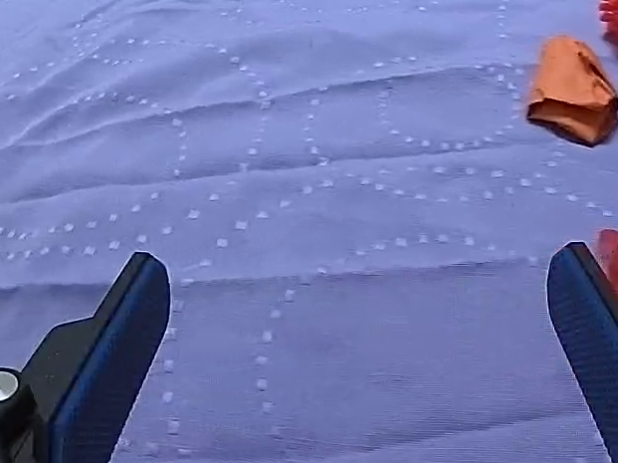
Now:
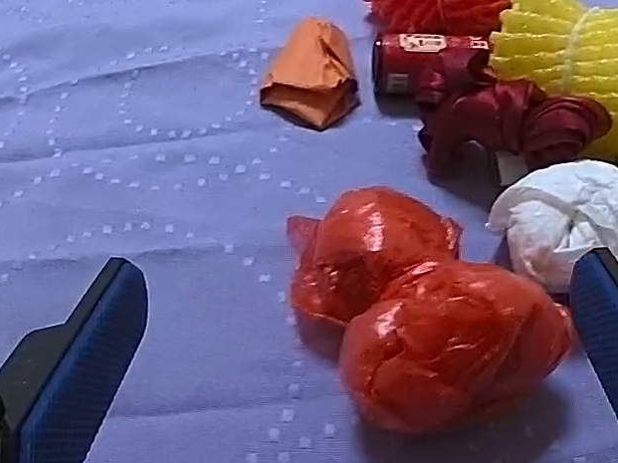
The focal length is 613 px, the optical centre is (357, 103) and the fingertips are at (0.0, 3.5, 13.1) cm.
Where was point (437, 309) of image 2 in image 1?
out of view
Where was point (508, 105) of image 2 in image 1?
out of view
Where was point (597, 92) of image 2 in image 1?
out of view
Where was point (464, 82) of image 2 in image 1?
out of view
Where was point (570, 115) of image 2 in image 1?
out of view
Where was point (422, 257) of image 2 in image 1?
out of view
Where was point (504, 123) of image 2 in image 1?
out of view
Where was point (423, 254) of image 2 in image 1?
out of view
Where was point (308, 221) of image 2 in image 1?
[614, 234]
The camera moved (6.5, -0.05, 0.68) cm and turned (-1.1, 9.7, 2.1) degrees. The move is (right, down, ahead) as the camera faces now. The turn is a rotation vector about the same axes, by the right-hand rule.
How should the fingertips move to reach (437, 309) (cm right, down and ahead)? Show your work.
Match in image 1: out of view, so can't triangulate
Estimated depth ≈ 12.5 cm
Right of the camera ≈ 1.7 cm
Down from the camera ≈ 4.4 cm
Offset = (right, down, depth) − fingertips = (1.7, 4.4, 12.5) − (0.0, 3.5, 13.1) = (1.7, 0.9, -0.6) cm
Would the fingertips close on that exact spot? yes
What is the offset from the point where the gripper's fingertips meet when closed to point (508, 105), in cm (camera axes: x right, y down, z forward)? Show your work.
Match in image 1: out of view, so can't triangulate
Estimated depth ≈ 18.6 cm
Right of the camera = (x − centre x) × depth / focal length = (508 − 357) × 18.6 / 613 = 4.6 cm
Down from the camera = (y − centre y) × depth / focal length = (105 − 103) × 18.6 / 613 = 0.1 cm
Offset = (right, down, depth) − fingertips = (4.6, 0.1, 18.6) − (0.0, 3.5, 13.1) = (4.6, -3.4, 5.5) cm
Would the fingertips close on that exact spot? no
